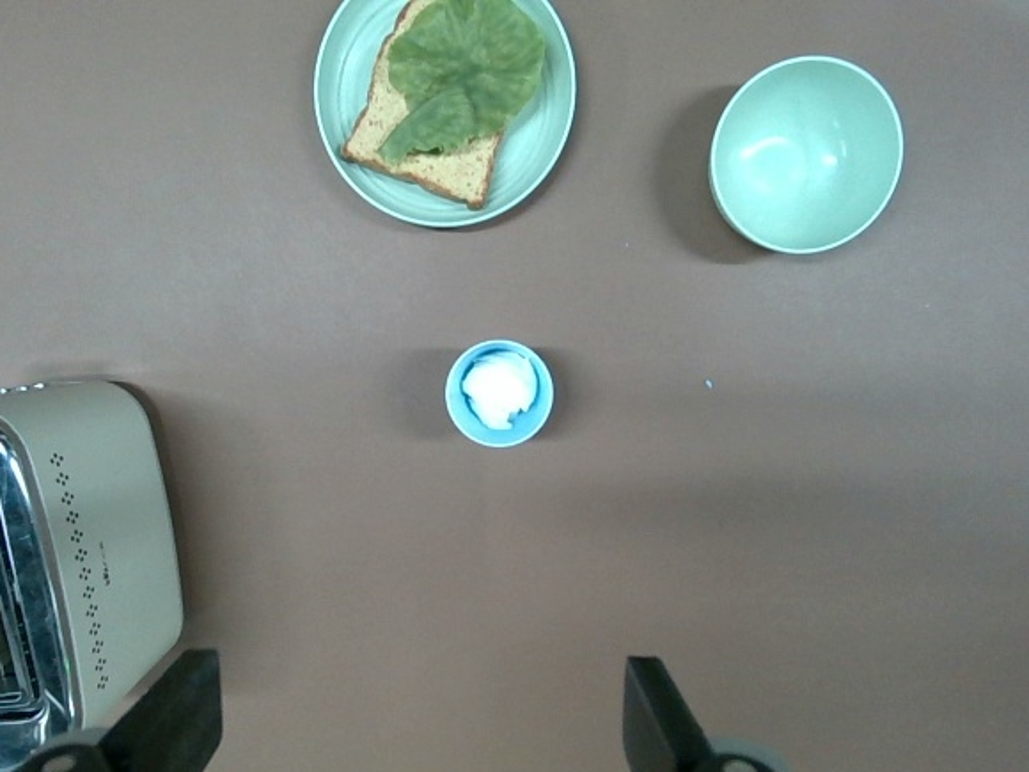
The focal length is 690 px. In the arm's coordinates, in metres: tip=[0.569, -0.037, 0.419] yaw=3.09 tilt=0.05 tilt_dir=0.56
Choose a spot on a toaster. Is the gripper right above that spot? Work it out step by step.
Toaster: pixel (32, 510)
Where the gripper would land: (476, 447)
Offset right in the picture ~ -0.275 m
Offset up in the picture ~ -0.012 m
Picture right, in the arm's axes = (cos(yaw), sin(yaw)) = (cos(3.09), sin(3.09)) = (-0.999, 0.052)
Picture up, in the arm's axes = (-sin(yaw), cos(yaw)) = (-0.052, -0.999)
Move = offset right * picture right + offset up * picture up = -0.275 * (-0.999, 0.052) + (-0.012) * (-0.052, -0.999) = (0.275, -0.002) m
Goal = tip + move = (0.569, -0.037) + (0.275, -0.002) = (0.844, -0.039) m
Length of the move = sqrt(0.275**2 + (-0.002)**2) = 0.275 m
Lined up (within 0.02 m)? 0.275 >= 0.02, so no
